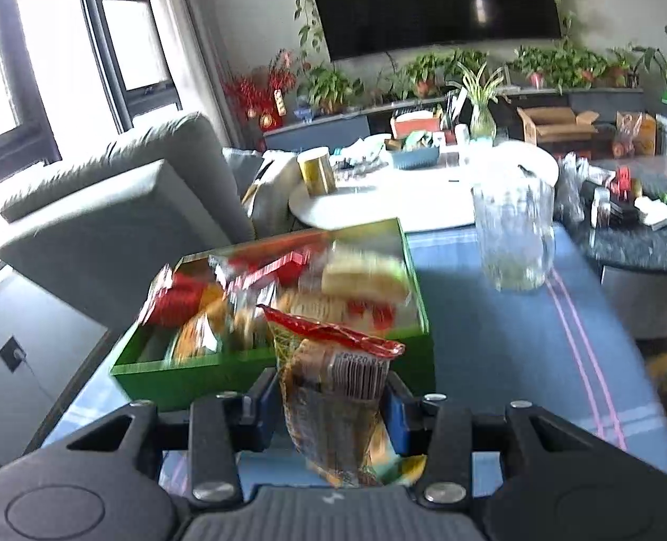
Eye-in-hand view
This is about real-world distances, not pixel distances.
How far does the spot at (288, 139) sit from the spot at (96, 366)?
About 1727 mm.
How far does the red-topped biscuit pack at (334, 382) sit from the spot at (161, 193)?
About 561 mm.
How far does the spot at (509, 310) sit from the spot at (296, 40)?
About 2423 mm.
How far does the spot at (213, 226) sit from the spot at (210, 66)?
About 1922 mm.
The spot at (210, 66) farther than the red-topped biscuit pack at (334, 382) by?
Approximately 2026 mm.
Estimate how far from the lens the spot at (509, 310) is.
Close to 342 mm.
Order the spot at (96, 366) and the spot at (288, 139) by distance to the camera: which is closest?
The spot at (96, 366), it seems.
